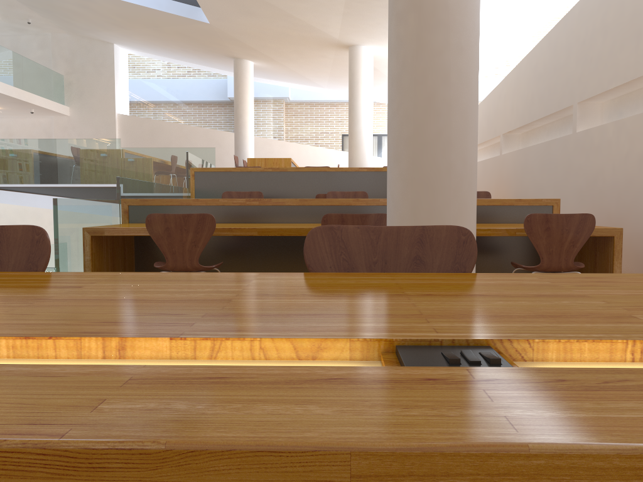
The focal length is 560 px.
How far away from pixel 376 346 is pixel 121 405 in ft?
0.84

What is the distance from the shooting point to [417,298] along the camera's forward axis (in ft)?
2.50

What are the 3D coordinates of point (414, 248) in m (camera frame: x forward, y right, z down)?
(1.27, 0.21, 0.02)

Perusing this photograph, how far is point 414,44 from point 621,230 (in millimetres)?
1736

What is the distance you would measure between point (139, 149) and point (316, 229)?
885cm

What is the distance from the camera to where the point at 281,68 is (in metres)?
12.1

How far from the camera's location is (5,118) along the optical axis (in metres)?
13.9

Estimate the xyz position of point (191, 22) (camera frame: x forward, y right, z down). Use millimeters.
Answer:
(9506, -2224, -3736)

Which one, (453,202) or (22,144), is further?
(22,144)

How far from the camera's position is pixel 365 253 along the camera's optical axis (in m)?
1.27

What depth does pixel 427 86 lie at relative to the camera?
97.5 inches

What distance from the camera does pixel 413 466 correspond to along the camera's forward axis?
0.97 ft

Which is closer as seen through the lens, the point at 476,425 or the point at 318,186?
the point at 476,425

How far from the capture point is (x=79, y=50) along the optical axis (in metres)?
13.6

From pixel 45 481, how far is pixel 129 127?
1461 centimetres

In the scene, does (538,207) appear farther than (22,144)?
No

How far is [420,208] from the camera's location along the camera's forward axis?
252 cm

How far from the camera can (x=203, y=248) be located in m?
3.09

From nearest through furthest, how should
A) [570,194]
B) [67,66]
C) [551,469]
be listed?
[551,469] < [570,194] < [67,66]

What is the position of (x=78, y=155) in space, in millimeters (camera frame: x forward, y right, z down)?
(9446, -4117, -1454)

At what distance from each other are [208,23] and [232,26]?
16.8 inches

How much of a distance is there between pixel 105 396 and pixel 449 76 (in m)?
2.37

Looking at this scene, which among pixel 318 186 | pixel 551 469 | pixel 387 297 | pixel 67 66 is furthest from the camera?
pixel 67 66
